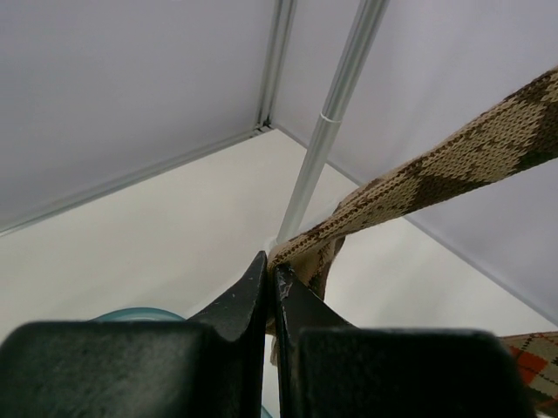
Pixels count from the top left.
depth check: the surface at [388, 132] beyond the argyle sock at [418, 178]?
yep
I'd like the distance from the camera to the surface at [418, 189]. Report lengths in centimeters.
That's 11.6 cm.
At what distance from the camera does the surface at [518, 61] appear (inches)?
Estimated at 18.2 in.
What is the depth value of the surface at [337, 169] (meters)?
That's 0.747 m.
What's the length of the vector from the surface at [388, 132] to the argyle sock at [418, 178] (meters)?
Roughly 0.568 m in a straight line.
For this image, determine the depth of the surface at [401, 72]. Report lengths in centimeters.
Maybe 57.6 cm.
